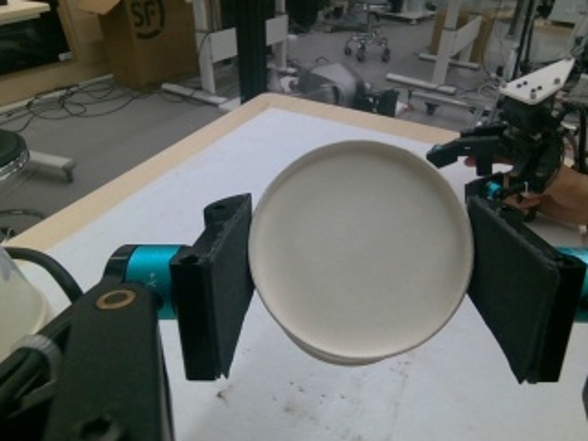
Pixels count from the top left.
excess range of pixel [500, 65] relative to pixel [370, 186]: 290.4 centimetres
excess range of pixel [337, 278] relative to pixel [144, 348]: 2.4 centimetres
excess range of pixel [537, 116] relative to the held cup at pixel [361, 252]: 28.3 centimetres
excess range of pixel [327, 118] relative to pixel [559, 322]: 65.3 centimetres
